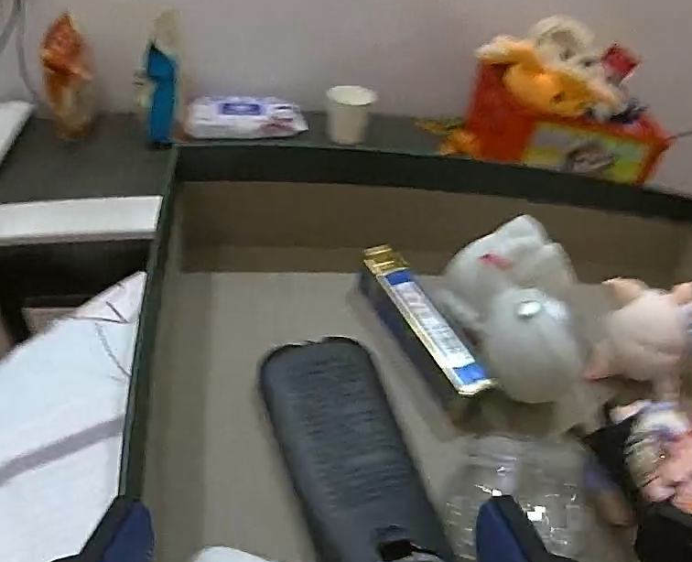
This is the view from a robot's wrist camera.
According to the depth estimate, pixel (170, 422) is 18.9 centimetres from the camera.
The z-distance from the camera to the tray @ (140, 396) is 14.4 centimetres.
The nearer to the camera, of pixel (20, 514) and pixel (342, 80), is pixel (20, 514).
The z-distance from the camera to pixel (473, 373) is 20.2 centimetres.
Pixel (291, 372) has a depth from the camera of 20.2 centimetres.
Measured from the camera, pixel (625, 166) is 93.5 centimetres away.
